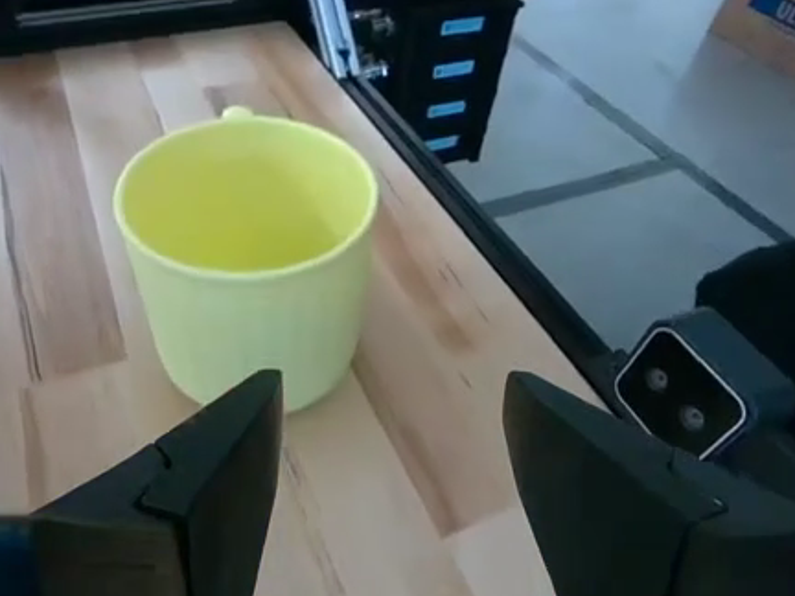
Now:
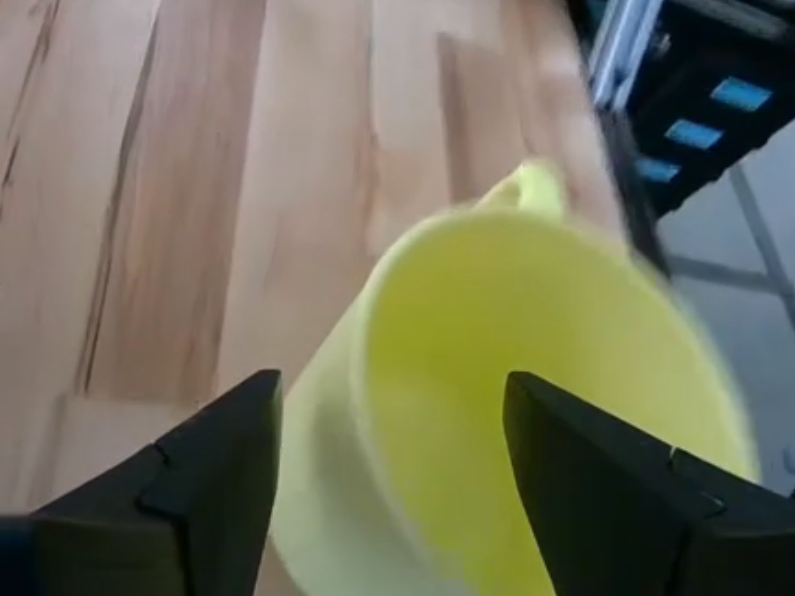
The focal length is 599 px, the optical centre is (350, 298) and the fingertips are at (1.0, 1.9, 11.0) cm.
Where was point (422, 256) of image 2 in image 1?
[146, 175]
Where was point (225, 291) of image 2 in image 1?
[110, 294]
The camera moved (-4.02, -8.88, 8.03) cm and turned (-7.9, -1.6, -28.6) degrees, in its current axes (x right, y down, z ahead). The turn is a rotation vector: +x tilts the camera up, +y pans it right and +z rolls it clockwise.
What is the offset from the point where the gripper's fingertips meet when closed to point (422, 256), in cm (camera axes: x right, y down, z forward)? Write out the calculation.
Same point in image 1: (146, 175)
Lens distortion: small
Corrected for the turn = (146, 175) rotated by (7.9, 1.6, 28.6) degrees = (262, 7)
Disparity in y = 7 - 256 = -249 px
Pixels from centre = 7 - 298 = -291 px
Depth = (focal length * move down - pixels from centre * move ahead) / disparity = (599 * (-8.88) - (-291) * 8.03) / (-249) = (-5319.12 - (-2336.73)) / (-249) = -2982.39 / (-249) = 12.0 cm
Right of the camera = (x - centre x) * depth / focal length = (422 - 350) * 12.0 / 599 = 1.4 cm
Down from the camera = (y - centre y) * depth / focal length = (256 - 298) * 12.0 / 599 = -0.8 cm
Offset = (right, down, depth) - fingertips = (1.4, -0.8, 12.0) - (1.0, 1.9, 11.0) = (0.4, -2.7, 1.0) cm
Between the fingers? no
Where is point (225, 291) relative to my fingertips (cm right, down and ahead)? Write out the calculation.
Same point in image 1: (110, 294)
Lens distortion: small
Corrected for the turn = (110, 294) rotated by (7.9, 1.6, 28.6) degrees = (175, 102)
Disparity in y = 102 - 291 = -189 px
Pixels from centre = 102 - 298 = -196 px
Depth = (focal length * move down - pixels from centre * move ahead) / disparity = (599 * (-8.88) - (-196) * 8.03) / (-189) = (-5319.12 - (-1573.88)) / (-189) = -3745.24 / (-189) = 19.8 cm
Right of the camera = (x - centre x) * depth / focal length = (225 - 350) * 19.8 / 599 = -4.1 cm
Down from the camera = (y - centre y) * depth / focal length = (291 - 298) * 19.8 / 599 = -0.2 cm
Offset = (right, down, depth) - fingertips = (-4.1, -0.2, 19.8) - (1.0, 1.9, 11.0) = (-5.1, -2.1, 8.8) cm
Between the fingers? no
